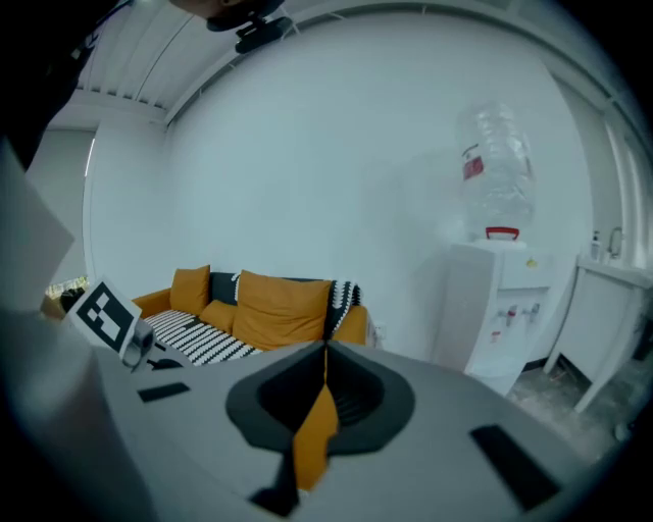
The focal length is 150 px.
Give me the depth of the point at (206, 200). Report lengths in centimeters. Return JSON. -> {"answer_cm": 100.9}
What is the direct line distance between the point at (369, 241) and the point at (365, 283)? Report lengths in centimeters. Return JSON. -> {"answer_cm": 20.1}
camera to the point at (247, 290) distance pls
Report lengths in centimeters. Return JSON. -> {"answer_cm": 72.8}
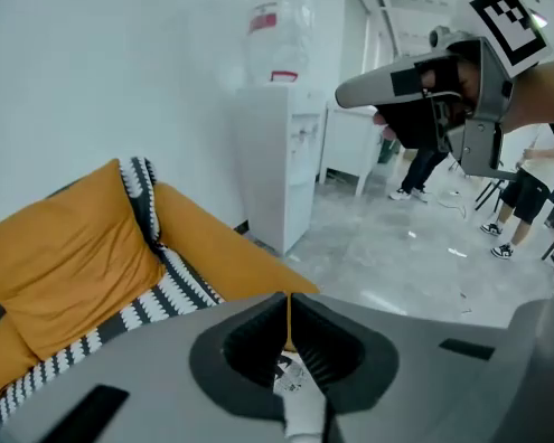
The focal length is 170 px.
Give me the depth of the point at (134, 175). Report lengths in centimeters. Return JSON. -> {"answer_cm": 43.7}
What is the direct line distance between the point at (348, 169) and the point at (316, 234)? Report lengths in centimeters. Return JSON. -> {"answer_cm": 78.6}
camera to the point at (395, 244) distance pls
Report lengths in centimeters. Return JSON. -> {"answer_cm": 102.9}
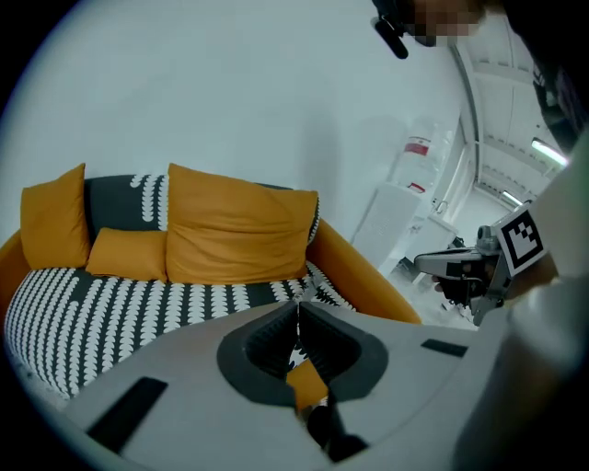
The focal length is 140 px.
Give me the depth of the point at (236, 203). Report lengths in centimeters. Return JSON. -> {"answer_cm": 40.2}
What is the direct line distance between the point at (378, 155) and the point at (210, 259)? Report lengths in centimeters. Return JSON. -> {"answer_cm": 97.8}
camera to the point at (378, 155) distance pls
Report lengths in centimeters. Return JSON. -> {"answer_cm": 69.3}
